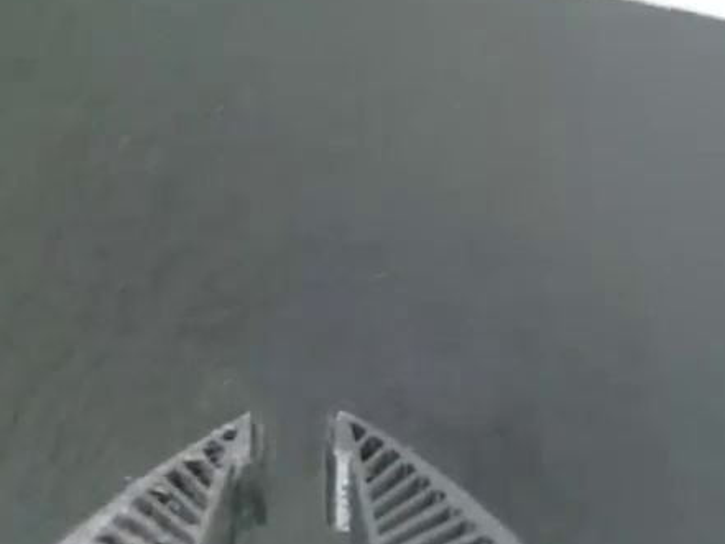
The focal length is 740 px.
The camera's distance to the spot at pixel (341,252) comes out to 12.5 in.
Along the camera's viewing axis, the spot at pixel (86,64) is 12.8 in out.
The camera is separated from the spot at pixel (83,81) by 12.6 in.
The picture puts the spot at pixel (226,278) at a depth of 11.6 in.
